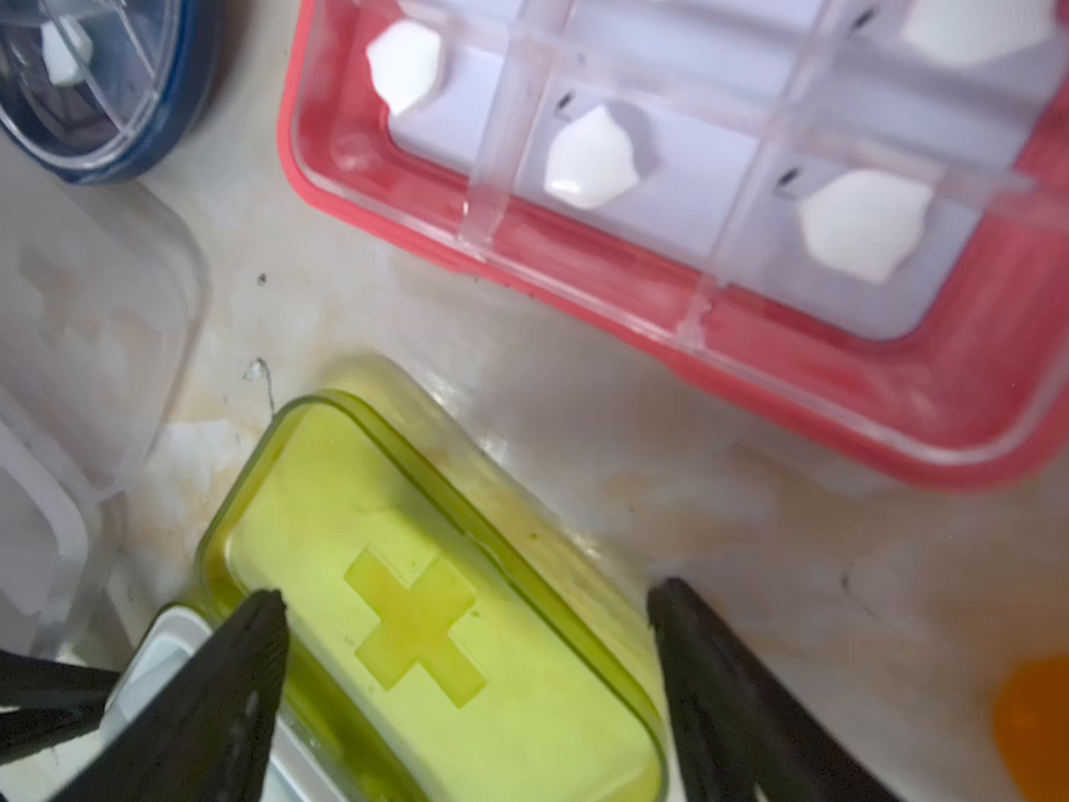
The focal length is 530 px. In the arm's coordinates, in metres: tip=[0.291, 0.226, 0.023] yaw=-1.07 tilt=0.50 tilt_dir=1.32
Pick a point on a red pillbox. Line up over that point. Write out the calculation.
Red pillbox: pixel (752, 152)
Spot straight below the gripper: (502, 573)
Error right in the picture: about 0.040 m
Error up in the picture: about 0.076 m
Picture right, in the arm's axes = (cos(yaw), sin(yaw)) = (cos(-1.07), sin(-1.07)) = (0.480, -0.877)
Picture up, in the arm's axes = (-sin(yaw), cos(yaw)) = (0.877, 0.480)
Move = error right * picture right + error up * picture up = 0.040 * (0.480, -0.877) + 0.076 * (0.877, 0.480) = (0.086, 0.001) m
Target = tip + move = (0.291, 0.226) + (0.086, 0.001) = (0.377, 0.227) m
Length of the move = sqrt(0.086^2 + 0.001^2) = 0.086 m
Lined up to begin with (within 0.02 m)? 0.086 >= 0.02, so no
